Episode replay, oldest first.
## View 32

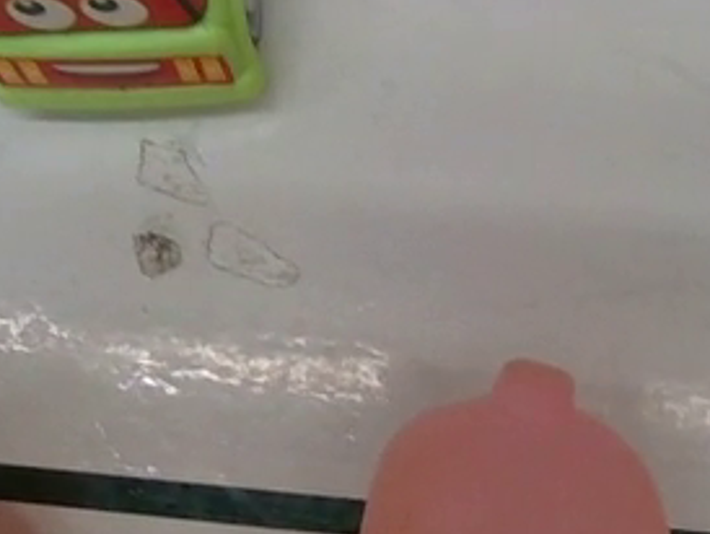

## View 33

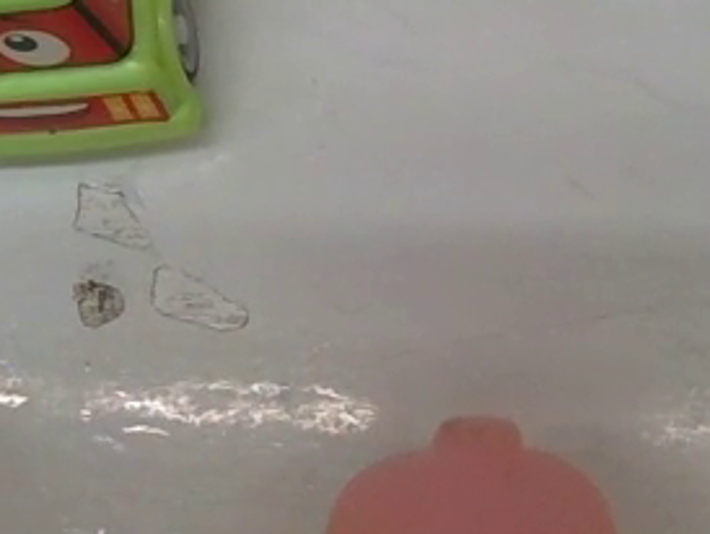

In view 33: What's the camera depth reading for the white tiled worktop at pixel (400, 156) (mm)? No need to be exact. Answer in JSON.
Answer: {"result_mm": 111}
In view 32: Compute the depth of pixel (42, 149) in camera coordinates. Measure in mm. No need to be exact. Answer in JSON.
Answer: {"result_mm": 122}
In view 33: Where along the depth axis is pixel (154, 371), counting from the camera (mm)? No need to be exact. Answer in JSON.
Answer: {"result_mm": 110}
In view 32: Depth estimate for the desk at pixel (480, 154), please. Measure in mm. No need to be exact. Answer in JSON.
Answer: {"result_mm": 115}
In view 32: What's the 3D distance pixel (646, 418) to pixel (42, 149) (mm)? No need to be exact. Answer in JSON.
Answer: {"result_mm": 75}
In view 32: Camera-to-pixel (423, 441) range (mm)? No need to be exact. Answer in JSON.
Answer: {"result_mm": 90}
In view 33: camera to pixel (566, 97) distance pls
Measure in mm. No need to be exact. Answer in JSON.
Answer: {"result_mm": 109}
